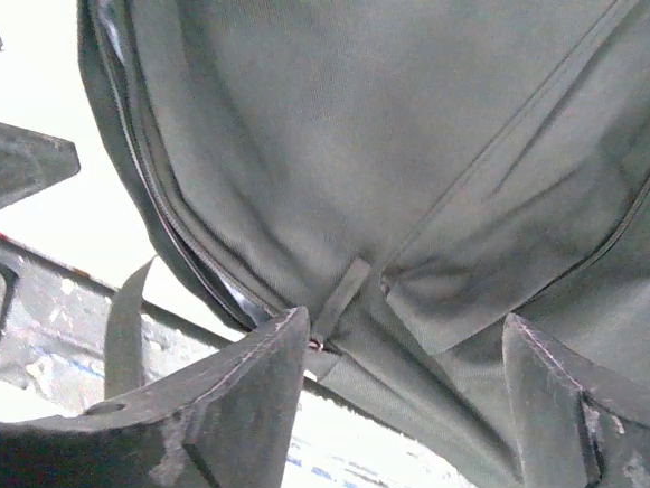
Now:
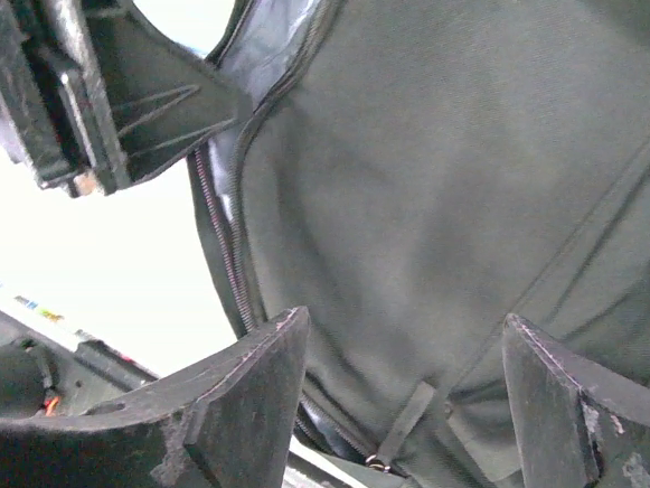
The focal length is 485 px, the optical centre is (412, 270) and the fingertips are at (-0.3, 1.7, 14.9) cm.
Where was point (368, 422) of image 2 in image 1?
[300, 301]
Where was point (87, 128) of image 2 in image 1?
out of view
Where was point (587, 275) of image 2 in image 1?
[537, 149]
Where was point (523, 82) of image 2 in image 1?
out of view
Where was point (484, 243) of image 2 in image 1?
[428, 107]
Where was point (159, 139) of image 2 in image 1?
out of view
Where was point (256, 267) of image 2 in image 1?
[160, 124]
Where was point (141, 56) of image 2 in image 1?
out of view
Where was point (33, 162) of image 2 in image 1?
out of view
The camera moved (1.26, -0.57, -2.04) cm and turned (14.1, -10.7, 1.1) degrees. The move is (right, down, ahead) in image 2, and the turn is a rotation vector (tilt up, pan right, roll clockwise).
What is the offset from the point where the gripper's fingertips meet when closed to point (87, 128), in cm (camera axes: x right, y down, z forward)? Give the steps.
Same point in image 1: out of view, so can't triangulate
Depth by eye ≈ 16.7 cm
Right of the camera ≈ -11.3 cm
Down from the camera ≈ -5.0 cm
Offset = (right, down, depth) - fingertips = (-11.3, -5.0, 16.7) - (-0.3, 1.7, 14.9) = (-11.0, -6.7, 1.8) cm
Would the fingertips close on that exact spot? no
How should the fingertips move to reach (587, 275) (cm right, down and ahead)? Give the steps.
Same point in image 1: (537, 149)
Lens distortion: small
Without the rotation = (537, 149) rotated by (-14.1, 10.7, -1.1) degrees = (633, 264)
Parallax in x = 633 - 587 = 46 px
Pixels from centre = 633 - 412 = 221 px
Depth = (focal length · move right - pixels from centre · move ahead) / parallax = (485 · 1.26 - 221 · (-2.04)) / 46 = (611.1 - (-450.84)) / 46 = 1061.94 / 46 = 23.1 cm
Right of the camera = (x - centre x) · depth / focal length = (587 - 412) · 23.1 / 485 = 8.3 cm
Down from the camera = (y - centre y) · depth / focal length = (275 - 270) · 23.1 / 485 = 0.2 cm
Offset = (right, down, depth) - fingertips = (8.3, 0.2, 23.1) - (-0.3, 1.7, 14.9) = (8.6, -1.5, 8.2) cm
Would the fingertips close on that exact spot? no
